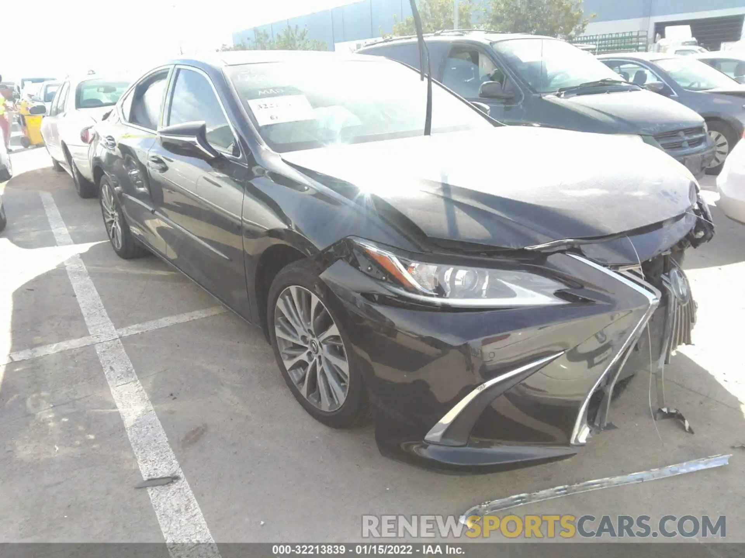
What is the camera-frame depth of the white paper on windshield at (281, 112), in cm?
316.0
